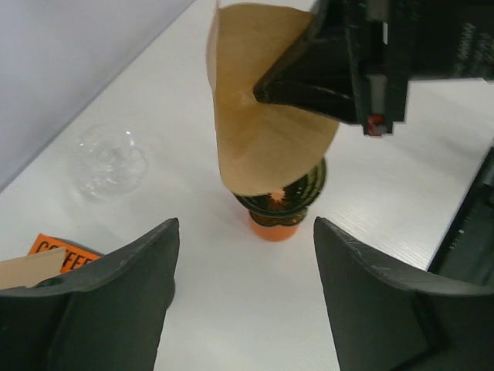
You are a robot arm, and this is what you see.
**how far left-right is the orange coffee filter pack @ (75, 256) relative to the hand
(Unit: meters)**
0.265 meters to the left.

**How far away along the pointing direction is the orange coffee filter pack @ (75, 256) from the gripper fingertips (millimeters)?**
130 millimeters.

